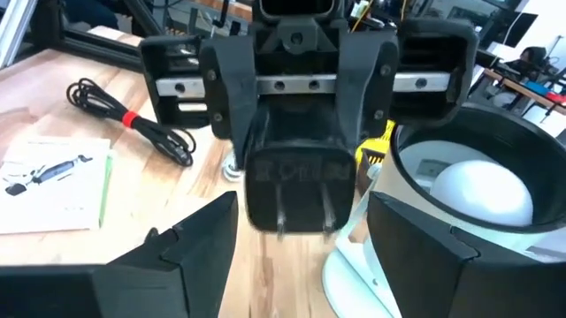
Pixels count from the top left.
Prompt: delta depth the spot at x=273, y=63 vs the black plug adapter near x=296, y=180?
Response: Roughly 7.3 cm

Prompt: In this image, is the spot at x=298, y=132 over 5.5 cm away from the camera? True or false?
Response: True

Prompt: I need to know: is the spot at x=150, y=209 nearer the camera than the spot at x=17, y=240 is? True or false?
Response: False

